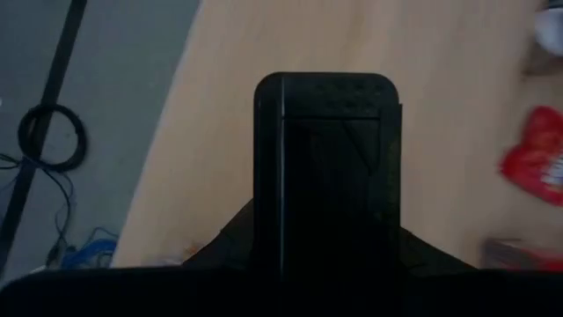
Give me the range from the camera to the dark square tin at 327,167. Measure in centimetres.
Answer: Around 6.3 cm
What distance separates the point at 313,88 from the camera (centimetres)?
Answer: Around 6.3 cm
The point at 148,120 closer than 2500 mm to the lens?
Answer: Yes
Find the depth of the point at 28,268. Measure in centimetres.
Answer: Around 117.2 cm
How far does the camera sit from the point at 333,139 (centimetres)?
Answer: Around 6.3 cm
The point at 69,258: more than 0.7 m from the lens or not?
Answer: Yes
